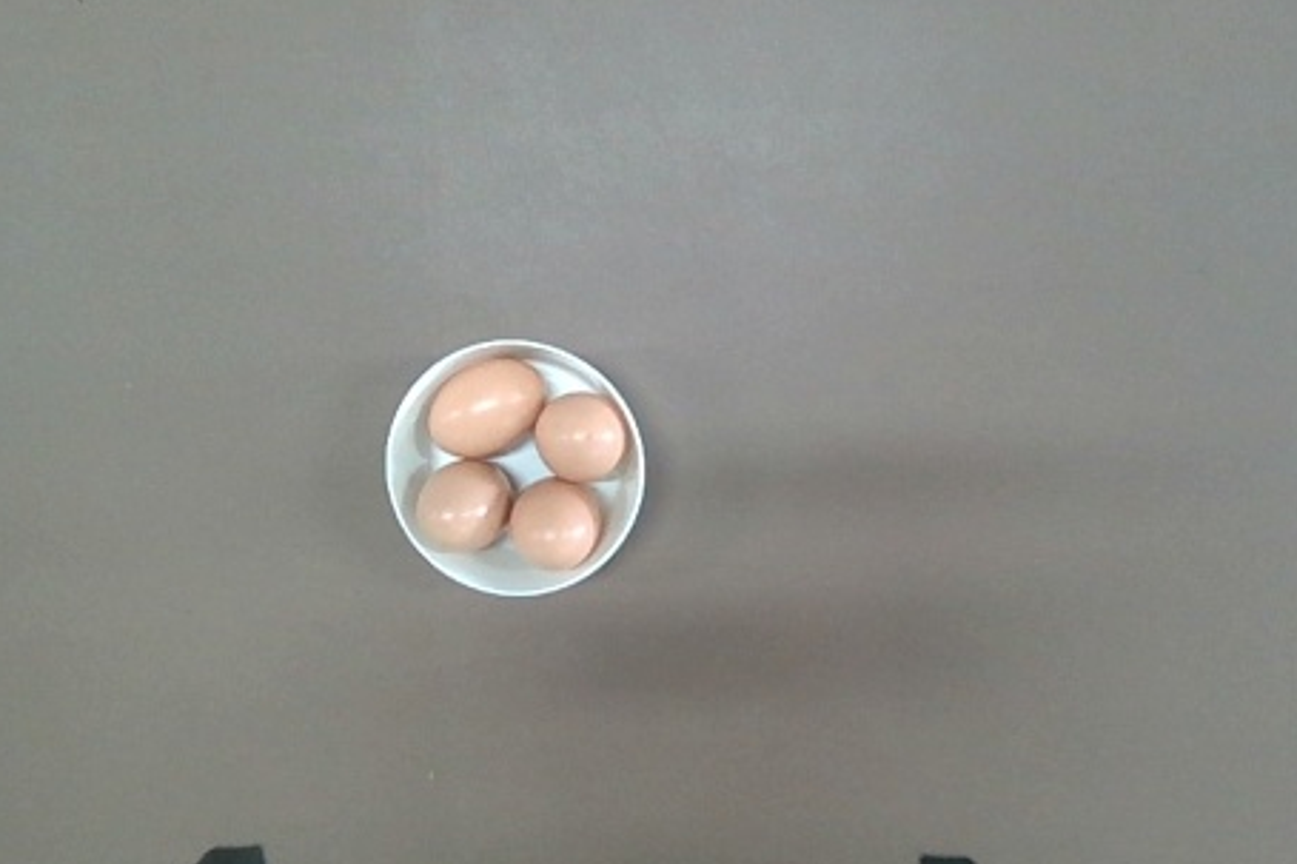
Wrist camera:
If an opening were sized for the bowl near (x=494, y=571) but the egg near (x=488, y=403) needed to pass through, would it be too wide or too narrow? too wide
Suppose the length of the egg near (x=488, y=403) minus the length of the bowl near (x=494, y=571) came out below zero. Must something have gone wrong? no
